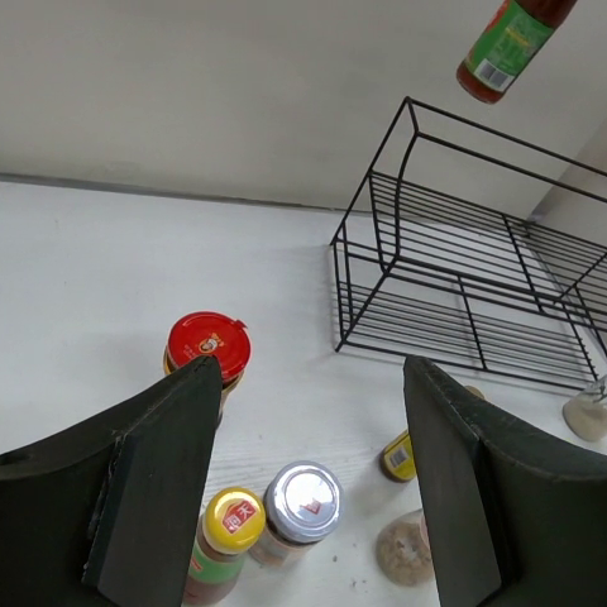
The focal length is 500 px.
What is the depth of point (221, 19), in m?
0.546
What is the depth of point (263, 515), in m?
0.273
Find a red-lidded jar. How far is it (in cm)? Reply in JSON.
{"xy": [202, 334], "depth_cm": 39.5}
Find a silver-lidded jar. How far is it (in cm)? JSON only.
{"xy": [304, 500], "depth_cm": 38.2}
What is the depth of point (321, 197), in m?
0.805
